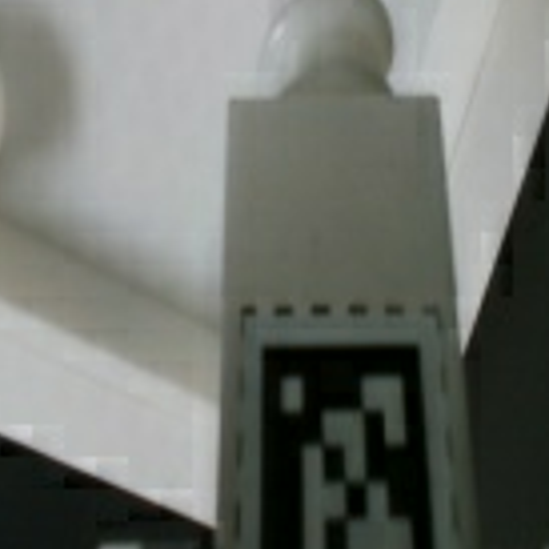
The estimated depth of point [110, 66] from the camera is 0.201 m.
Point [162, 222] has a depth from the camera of 0.215 m.
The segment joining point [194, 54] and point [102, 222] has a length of 0.046 m.
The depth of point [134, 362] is 0.197 m.
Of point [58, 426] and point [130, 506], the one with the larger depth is point [130, 506].
